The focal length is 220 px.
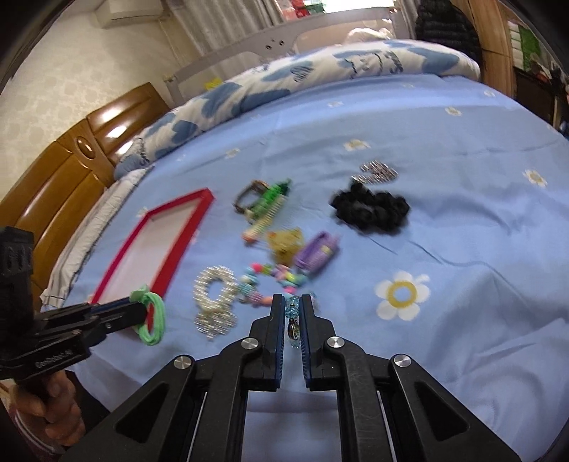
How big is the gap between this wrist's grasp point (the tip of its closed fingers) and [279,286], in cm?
8.7

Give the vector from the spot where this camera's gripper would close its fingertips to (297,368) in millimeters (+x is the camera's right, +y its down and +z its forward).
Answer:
(5, 59, 19)

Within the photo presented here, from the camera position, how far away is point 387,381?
0.197ft

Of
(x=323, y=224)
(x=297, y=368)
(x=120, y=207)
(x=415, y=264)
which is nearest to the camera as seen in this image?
(x=297, y=368)

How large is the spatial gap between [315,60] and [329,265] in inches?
37.17

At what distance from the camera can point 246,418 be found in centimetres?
12.8

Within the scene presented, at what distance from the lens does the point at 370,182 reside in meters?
0.28

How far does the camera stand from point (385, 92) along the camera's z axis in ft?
1.75

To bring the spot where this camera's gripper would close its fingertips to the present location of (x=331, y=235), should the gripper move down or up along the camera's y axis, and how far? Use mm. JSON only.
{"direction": "up", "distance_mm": 46}

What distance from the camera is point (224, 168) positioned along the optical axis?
481 millimetres

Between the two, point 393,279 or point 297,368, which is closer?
point 297,368

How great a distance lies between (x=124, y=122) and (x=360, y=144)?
1.59 m

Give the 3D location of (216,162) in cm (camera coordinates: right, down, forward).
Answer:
(-19.4, -21.6, 53.4)

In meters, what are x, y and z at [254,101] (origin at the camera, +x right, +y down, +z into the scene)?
(-0.145, -0.598, 0.770)

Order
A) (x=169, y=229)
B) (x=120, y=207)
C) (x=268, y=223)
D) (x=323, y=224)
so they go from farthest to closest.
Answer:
(x=120, y=207) > (x=169, y=229) > (x=268, y=223) > (x=323, y=224)

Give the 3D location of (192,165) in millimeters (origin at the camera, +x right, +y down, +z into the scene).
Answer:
(-296, -241, 597)

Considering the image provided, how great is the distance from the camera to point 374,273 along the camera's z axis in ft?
0.61

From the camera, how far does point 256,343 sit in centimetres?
7.6

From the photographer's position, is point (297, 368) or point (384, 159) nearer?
point (297, 368)

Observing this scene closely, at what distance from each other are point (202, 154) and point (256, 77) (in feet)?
1.59

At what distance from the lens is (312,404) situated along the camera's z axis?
0.408 feet

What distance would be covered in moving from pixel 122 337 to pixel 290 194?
1.103ft

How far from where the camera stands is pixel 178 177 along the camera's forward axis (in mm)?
586

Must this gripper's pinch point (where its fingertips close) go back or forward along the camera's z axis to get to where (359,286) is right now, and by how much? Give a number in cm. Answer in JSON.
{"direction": "forward", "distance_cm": 5.3}

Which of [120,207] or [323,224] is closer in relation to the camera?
[323,224]

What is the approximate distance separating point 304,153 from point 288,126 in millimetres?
195

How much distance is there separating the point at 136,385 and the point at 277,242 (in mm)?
246
